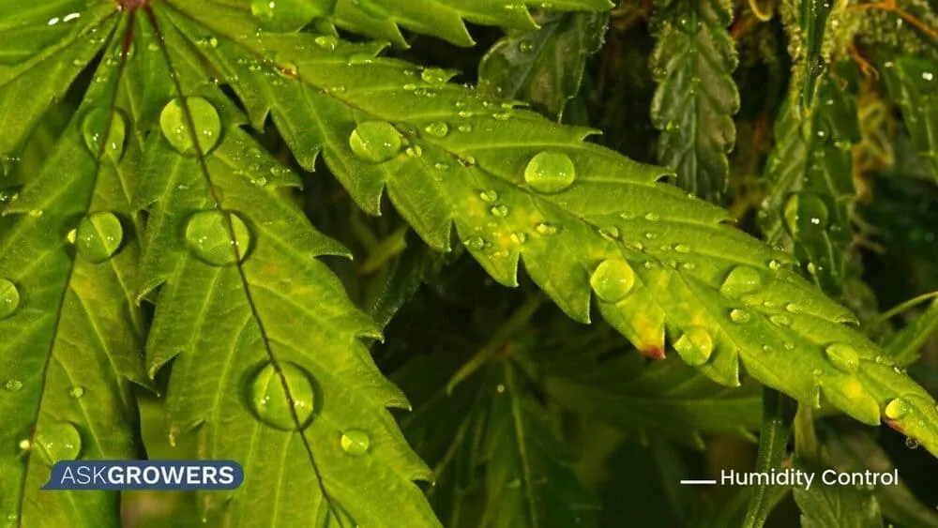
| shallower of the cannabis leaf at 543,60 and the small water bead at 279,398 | the small water bead |
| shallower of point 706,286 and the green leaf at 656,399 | point 706,286 |
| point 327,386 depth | 11.8 cm |
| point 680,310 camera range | 11.9 cm |
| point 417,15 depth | 12.7 cm |
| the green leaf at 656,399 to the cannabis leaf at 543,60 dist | 4.5 cm |
